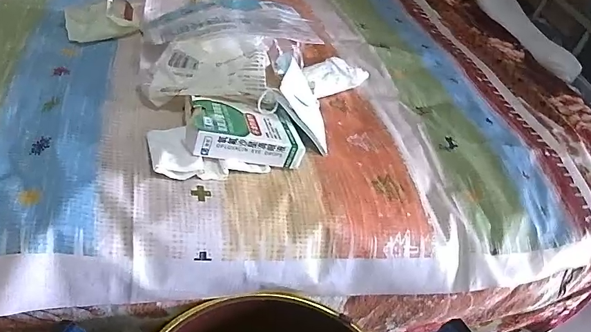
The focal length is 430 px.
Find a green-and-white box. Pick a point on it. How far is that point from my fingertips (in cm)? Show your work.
Where the fingertips would meet: at (261, 319), depth ≈ 13.1 cm
Green-and-white box: at (230, 130), depth ≈ 35.3 cm
Ahead = object depth − fingertip depth = 35.3 − 13.1 = 22.2 cm
Right of the fingertips ≈ -2.6 cm
Down from the fingertips ≈ -10.1 cm
Straight-line distance = √(ahead² + right² + down²) = √(22.2² + (-2.6)² + (-10.1)²) = 24.5 cm
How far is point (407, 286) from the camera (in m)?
0.408
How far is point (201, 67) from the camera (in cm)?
38.6
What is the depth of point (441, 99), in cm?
61.0
